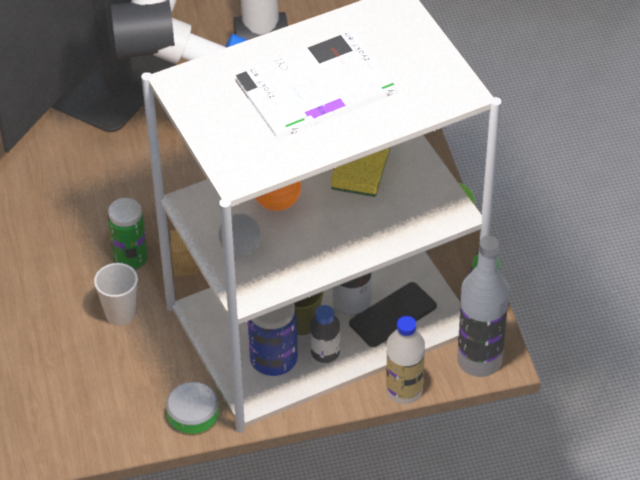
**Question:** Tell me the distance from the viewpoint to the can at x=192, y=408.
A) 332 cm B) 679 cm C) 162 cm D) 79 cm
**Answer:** A) 332 cm

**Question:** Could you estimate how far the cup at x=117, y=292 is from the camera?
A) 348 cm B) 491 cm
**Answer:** A) 348 cm

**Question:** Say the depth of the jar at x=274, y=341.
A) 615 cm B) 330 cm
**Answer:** B) 330 cm

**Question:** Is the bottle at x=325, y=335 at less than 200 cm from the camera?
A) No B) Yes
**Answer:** A) No

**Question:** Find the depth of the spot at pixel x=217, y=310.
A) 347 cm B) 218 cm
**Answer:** A) 347 cm

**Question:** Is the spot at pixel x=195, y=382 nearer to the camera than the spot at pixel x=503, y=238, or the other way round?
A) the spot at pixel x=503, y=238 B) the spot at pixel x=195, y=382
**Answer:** B) the spot at pixel x=195, y=382

